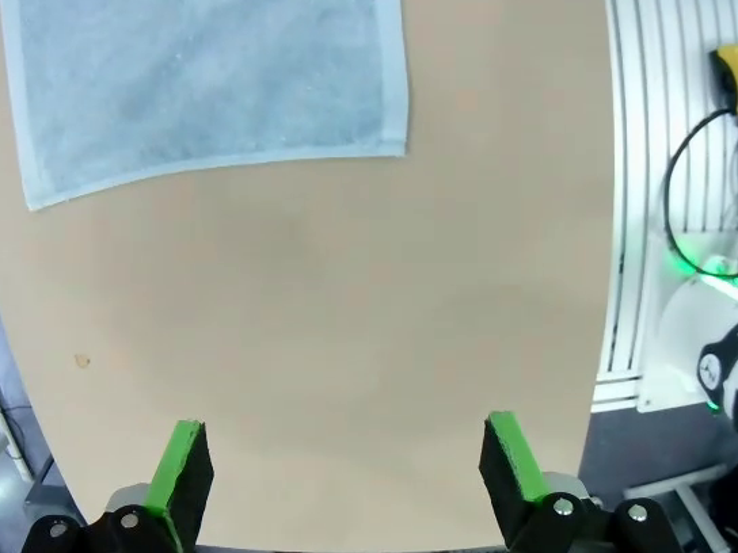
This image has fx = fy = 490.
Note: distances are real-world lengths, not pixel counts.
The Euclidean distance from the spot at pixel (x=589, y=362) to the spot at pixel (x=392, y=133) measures twenty-six centimetres.
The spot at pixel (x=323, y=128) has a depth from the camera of thirty-six centimetres.
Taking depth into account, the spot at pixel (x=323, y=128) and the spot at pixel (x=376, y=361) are twenty centimetres apart.
